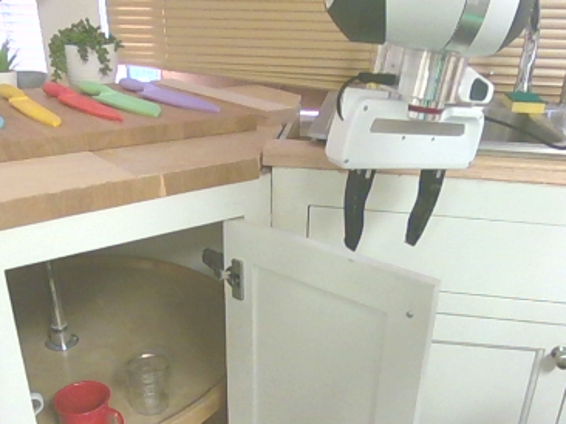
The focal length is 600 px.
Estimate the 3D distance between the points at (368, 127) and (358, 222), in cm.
11.0
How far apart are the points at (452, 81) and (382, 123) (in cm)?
8.0
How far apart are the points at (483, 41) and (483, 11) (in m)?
0.03
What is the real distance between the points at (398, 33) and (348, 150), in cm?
13.0
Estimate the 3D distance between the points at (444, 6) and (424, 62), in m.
0.11
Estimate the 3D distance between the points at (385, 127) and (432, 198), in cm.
12.9
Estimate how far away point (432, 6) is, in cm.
49.3
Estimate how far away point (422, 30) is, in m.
0.51
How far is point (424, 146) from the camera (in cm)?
66.6
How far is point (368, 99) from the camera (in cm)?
60.2
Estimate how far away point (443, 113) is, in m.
0.65
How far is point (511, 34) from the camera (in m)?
0.51
